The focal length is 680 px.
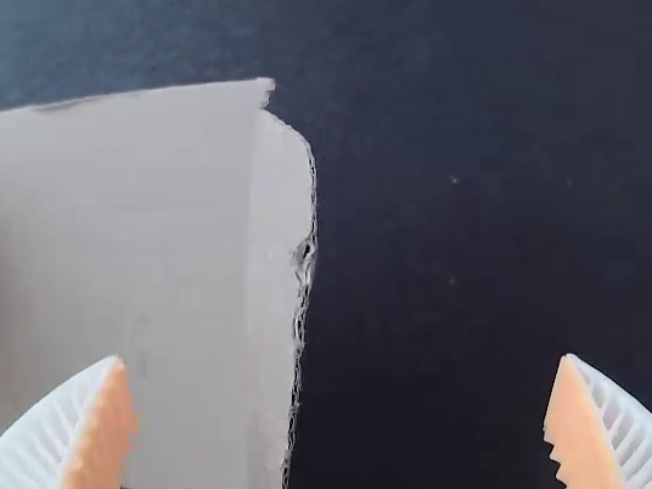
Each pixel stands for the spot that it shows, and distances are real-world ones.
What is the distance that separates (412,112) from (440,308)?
0.096m

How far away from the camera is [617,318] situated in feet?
0.817

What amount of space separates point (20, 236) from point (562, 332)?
0.695ft

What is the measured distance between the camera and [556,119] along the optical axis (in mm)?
287

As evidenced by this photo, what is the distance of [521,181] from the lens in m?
0.283

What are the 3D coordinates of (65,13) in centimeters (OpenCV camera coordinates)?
(-19.3, -17.3, 43.3)

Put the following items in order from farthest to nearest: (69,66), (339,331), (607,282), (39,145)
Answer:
(69,66), (339,331), (607,282), (39,145)

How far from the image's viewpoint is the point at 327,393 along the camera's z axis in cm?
27.7

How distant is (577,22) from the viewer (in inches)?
11.85

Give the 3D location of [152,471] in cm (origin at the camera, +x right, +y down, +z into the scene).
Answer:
(-5.3, 6.8, 18.7)

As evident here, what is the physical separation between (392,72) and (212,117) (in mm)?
153

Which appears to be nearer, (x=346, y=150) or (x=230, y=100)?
(x=230, y=100)

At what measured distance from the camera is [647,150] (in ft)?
0.879

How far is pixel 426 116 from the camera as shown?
30.8cm

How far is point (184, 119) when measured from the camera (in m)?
0.197

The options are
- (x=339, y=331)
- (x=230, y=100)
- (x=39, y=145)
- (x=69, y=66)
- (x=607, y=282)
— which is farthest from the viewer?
(x=69, y=66)

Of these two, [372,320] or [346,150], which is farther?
[346,150]

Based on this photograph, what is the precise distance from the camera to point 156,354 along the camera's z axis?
0.628ft

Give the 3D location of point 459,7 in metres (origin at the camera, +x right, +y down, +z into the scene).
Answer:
(0.069, -0.125, 0.325)

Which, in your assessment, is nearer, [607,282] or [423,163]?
[607,282]

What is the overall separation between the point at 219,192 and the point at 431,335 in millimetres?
121

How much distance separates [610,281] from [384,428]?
0.111m

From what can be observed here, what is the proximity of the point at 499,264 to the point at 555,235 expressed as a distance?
0.091 feet
